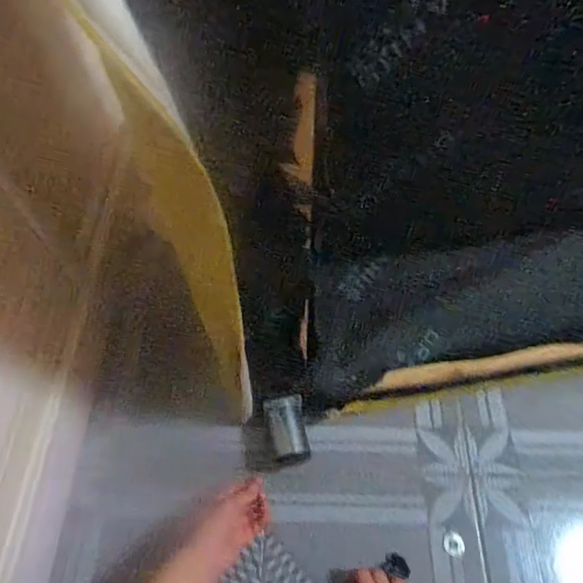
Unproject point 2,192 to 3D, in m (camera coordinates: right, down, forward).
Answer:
(-0.343, -0.116, 0.553)

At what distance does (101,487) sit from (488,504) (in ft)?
1.84

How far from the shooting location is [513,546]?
611mm

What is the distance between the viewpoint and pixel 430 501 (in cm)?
63.5

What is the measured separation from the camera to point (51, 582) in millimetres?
581

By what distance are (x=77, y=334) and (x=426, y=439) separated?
54.9 centimetres

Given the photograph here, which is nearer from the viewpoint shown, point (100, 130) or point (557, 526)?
point (557, 526)

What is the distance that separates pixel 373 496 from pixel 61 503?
1.452 ft

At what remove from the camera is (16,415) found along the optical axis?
0.56 metres

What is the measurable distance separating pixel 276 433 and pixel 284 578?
0.19 m

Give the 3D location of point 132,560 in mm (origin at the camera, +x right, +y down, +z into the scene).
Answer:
(-219, 373, 611)

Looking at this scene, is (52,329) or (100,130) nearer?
(52,329)

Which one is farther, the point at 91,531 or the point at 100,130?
the point at 100,130

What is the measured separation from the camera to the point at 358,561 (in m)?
0.59

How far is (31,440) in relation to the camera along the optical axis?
0.59m

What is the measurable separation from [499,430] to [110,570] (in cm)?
59.5

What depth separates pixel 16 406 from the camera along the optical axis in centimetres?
56.3

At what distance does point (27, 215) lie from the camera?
23.69 inches

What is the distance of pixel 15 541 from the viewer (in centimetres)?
54.2

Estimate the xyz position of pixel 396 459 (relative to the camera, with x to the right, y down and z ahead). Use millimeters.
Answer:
(155, 248, 662)

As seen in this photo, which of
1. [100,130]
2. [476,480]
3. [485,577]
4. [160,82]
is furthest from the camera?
[100,130]

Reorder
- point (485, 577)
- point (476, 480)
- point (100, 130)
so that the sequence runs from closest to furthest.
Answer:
1. point (485, 577)
2. point (476, 480)
3. point (100, 130)

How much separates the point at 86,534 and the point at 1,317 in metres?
0.32
